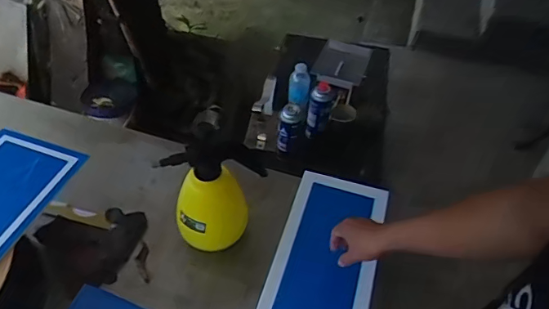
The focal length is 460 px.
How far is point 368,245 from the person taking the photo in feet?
2.418

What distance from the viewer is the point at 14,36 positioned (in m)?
1.795

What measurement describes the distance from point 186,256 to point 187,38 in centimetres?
144.5

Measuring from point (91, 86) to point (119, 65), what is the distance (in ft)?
0.460

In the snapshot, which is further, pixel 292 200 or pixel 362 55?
pixel 362 55

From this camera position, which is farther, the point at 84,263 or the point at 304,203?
the point at 304,203

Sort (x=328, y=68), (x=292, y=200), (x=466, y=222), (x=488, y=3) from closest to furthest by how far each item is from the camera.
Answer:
(x=466, y=222) → (x=292, y=200) → (x=328, y=68) → (x=488, y=3)

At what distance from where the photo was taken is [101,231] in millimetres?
949

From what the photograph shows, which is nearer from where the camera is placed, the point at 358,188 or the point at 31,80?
the point at 358,188

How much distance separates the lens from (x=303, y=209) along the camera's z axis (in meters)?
1.015

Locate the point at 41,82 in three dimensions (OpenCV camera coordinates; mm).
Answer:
(-971, -301, 1902)

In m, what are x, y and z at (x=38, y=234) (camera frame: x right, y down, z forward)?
(-0.468, 0.158, 0.908)

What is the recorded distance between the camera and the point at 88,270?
0.877 metres

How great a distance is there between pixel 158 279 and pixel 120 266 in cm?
8.0

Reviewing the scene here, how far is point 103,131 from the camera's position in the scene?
3.578 ft

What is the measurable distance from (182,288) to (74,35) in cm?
127.1

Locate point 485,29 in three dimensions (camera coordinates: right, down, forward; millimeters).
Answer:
(1156, -686, 2500)

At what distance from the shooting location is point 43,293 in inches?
33.35

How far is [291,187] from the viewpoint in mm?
1034

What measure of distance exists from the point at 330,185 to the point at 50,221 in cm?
61.3

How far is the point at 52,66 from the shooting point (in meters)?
1.834

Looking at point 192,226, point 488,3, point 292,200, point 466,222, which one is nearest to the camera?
point 466,222

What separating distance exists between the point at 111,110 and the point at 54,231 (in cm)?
93.5
